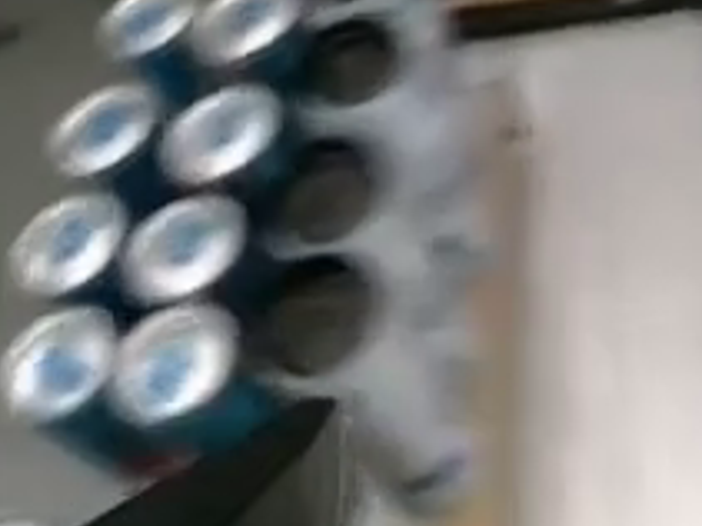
point (630, 281) depth ... 23.0 inches
depth at point (18, 301) ... 76.2 inches
distance camera to point (410, 128) ... 18.2 inches
